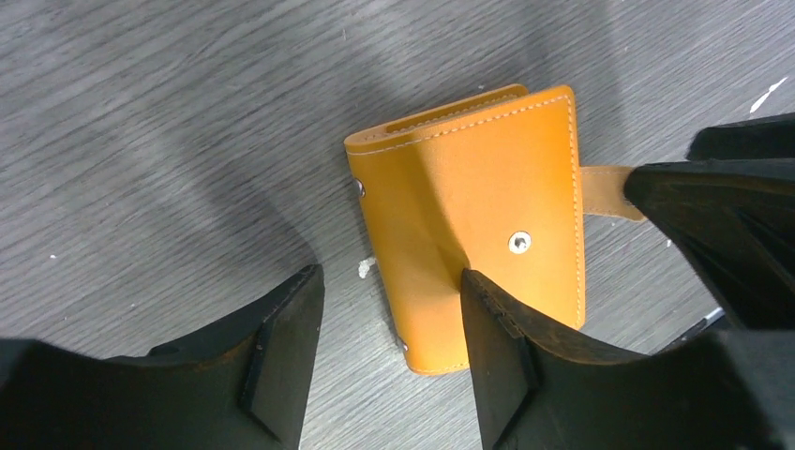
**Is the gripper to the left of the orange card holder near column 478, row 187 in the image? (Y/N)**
Y

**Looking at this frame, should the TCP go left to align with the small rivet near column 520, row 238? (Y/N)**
N

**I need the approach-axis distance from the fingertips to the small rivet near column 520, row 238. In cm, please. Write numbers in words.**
One centimetre

